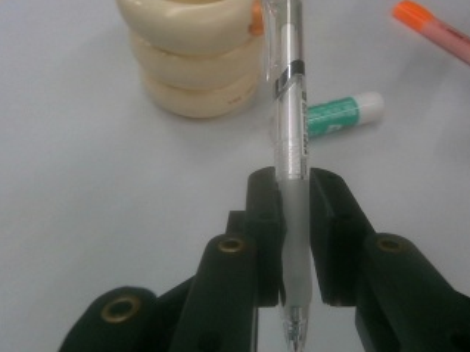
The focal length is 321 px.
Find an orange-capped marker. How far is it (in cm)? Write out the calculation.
Pixel: (441, 31)
Edge pixels: (436, 45), (448, 25)
Size in pixels = √((448 − 436)² + (45 − 25)²) = 23 px
Physical size ≈ 2.4 cm
Depth = focal length × physical size ÷ size in pixels = 321 × 2.4 ÷ 23 = 33.5 cm
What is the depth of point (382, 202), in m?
0.25
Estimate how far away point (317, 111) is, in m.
0.26
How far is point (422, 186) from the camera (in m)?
0.26
